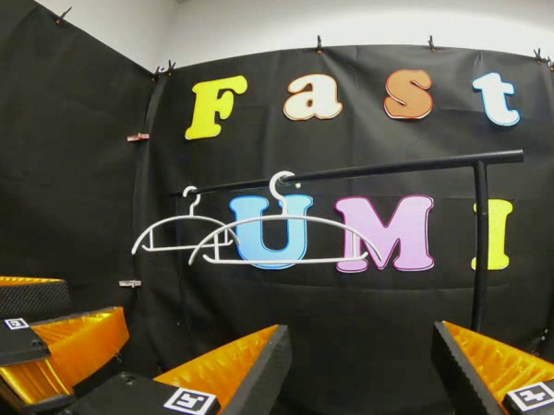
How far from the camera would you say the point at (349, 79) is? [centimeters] Around 110.6cm
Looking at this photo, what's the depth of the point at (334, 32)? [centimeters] Around 118.4cm
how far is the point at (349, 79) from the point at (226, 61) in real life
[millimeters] Around 604mm
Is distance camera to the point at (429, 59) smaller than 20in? Nope
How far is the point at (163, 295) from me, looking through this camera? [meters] Around 1.200m
